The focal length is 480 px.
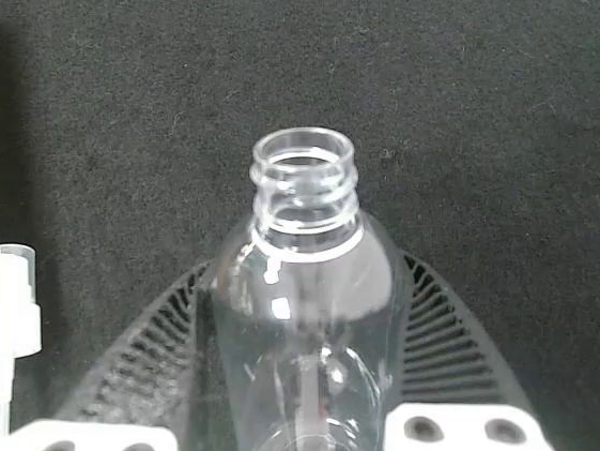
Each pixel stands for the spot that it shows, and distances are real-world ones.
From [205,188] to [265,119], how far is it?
4.2 centimetres

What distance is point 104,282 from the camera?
203mm

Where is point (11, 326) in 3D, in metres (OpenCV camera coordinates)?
(-0.109, 0.038, 0.186)

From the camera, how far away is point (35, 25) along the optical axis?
24.7cm

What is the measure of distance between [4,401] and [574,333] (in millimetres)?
212

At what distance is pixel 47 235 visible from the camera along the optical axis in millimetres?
212

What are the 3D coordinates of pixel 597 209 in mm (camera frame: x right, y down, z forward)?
(120, -7, 195)

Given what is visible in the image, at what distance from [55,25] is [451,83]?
19.9 cm

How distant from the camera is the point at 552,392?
177 mm

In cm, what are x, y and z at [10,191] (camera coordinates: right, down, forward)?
(-13.0, -1.5, 21.9)

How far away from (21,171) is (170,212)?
7.4 cm

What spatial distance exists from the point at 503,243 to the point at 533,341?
3.8cm

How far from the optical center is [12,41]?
0.246 meters

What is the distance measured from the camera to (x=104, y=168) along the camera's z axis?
8.62 inches

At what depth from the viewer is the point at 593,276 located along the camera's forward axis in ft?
0.616

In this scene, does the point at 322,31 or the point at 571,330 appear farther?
the point at 322,31

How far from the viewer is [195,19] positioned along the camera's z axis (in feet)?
0.786

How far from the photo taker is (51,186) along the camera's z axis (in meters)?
0.218

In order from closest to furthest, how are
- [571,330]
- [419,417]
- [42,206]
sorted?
[419,417] < [571,330] < [42,206]

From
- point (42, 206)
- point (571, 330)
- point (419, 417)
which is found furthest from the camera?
point (42, 206)

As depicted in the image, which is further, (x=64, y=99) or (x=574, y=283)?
(x=64, y=99)

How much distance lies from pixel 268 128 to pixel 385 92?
0.182 ft

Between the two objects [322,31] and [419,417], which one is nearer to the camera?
[419,417]
